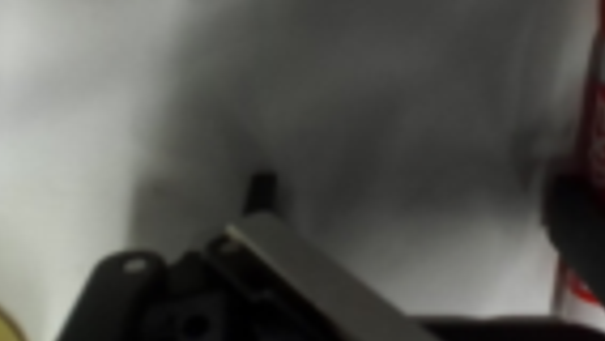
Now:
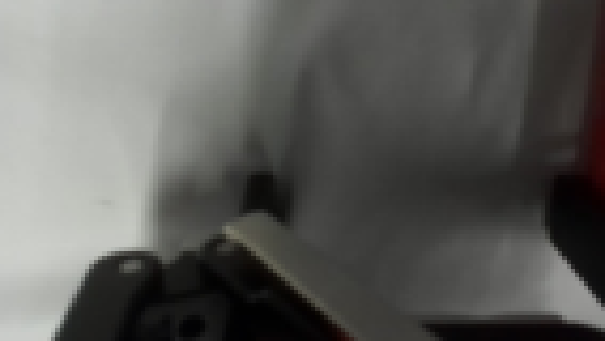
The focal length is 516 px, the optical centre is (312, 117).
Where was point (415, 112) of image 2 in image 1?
out of view
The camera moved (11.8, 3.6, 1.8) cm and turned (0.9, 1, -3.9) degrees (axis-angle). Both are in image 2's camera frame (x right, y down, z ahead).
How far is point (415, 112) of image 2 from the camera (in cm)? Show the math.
Match in image 1: out of view, so can't triangulate
Depth by eye: about 14.2 cm
